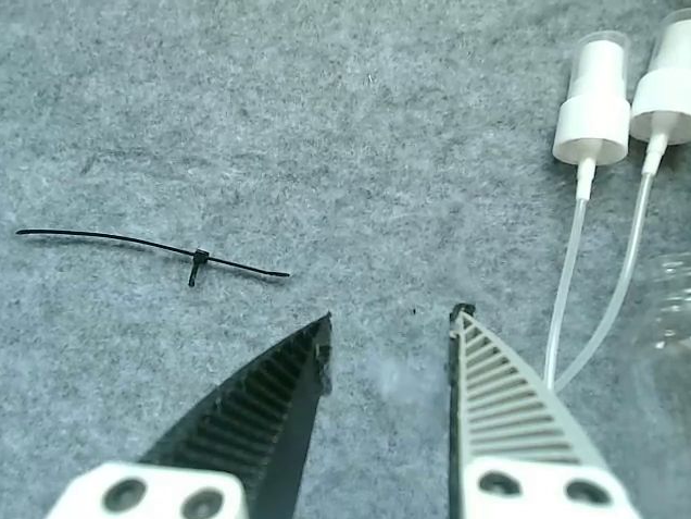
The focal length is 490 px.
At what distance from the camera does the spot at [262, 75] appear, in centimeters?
Maybe 19.5 cm.

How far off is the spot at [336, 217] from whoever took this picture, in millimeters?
Depth: 185 mm.

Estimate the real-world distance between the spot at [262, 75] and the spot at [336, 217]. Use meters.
They're about 0.065 m apart.

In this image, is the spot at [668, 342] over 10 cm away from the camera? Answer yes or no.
yes

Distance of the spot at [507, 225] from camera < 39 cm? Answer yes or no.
yes

